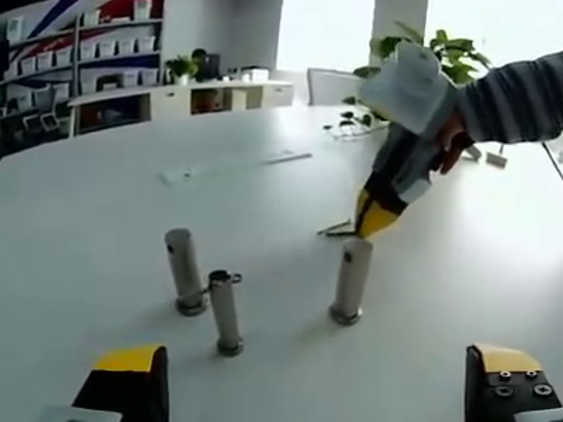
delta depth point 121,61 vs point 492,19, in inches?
93.3 in farther.
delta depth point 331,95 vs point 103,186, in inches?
50.1 in farther.
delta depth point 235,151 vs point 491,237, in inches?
10.7 in farther.
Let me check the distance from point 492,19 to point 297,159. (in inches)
Estimated: 100.1 in.
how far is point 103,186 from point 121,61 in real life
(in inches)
About 195.6 in apart.
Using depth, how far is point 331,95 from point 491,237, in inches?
~61.1 in
